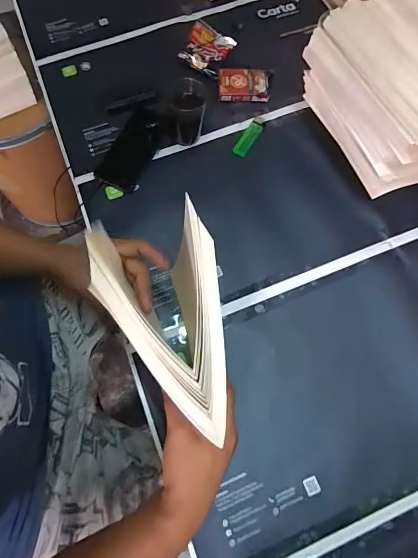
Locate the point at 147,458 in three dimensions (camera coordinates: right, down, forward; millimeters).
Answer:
(-92, 251, 552)

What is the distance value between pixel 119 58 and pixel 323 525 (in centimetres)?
79.5

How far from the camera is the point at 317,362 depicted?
1.740 feet

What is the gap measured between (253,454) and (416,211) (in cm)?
42.8

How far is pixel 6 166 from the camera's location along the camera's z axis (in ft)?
3.106

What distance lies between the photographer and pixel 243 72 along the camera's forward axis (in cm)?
60.9

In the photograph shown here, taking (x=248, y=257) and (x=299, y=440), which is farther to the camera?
(x=248, y=257)

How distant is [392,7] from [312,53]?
4.50 inches

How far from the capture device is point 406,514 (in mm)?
489

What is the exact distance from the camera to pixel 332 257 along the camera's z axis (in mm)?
558

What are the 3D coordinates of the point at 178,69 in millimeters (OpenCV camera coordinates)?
(-58, -397, 624)

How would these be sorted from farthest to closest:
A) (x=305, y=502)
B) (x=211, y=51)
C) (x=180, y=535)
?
(x=211, y=51)
(x=305, y=502)
(x=180, y=535)

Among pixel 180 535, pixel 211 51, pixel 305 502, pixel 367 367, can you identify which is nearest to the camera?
pixel 180 535

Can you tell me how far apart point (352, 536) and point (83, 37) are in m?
0.899

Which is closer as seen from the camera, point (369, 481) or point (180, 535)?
point (180, 535)

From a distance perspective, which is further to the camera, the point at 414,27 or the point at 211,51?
the point at 211,51

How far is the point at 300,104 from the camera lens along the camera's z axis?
0.628 meters

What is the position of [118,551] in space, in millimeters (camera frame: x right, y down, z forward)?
(-85, 241, 357)

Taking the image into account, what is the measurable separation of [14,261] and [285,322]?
37.0 centimetres

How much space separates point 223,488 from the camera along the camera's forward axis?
0.476 m

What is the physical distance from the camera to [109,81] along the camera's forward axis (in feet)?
2.041

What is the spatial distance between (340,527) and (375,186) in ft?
1.400

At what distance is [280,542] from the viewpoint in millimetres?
468
